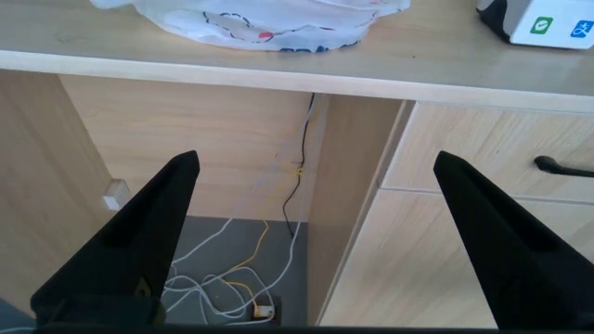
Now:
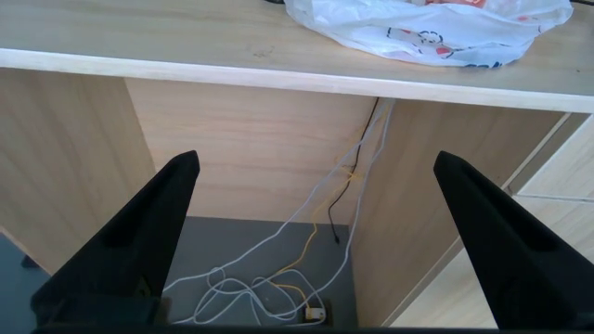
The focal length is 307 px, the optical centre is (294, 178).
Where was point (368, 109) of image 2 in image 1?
[305, 104]
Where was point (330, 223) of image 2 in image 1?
[285, 220]
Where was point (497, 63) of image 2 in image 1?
[321, 47]
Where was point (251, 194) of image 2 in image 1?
[204, 191]
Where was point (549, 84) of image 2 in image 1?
[369, 69]
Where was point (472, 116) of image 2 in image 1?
[361, 107]
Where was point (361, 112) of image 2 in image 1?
[299, 107]
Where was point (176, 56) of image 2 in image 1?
out of view
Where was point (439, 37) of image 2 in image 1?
[243, 19]
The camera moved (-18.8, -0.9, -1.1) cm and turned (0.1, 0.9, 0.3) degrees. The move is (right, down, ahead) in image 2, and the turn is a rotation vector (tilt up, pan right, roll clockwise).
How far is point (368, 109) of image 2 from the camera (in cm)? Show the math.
In image 1: (305, 104)
Lens distortion: small
Corrected for the turn = (305, 104) rotated by (-0.1, -0.9, -0.3) degrees = (300, 105)
Parallax in x = 300 - 368 = -68 px
Pixels from centre = 300 - 294 = 6 px
Depth = (focal length · move right - pixels from centre · move ahead) / parallax = (307 · (-18.8) - 6 · (-1.1)) / (-68) = (-5771.6 - (-6.6)) / (-68) = -5765 / (-68) = 84.8 cm
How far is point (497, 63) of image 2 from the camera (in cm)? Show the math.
In image 1: (321, 47)
Lens distortion: small
Corrected for the turn = (321, 47) rotated by (-0.1, -0.9, -0.3) degrees = (315, 48)
Parallax in x = 315 - 497 = -182 px
Pixels from centre = 315 - 294 = 21 px
Depth = (focal length · move right - pixels from centre · move ahead) / parallax = (307 · (-18.8) - 21 · (-1.1)) / (-182) = (-5771.6 - (-23.1)) / (-182) = -5748.5 / (-182) = 31.6 cm
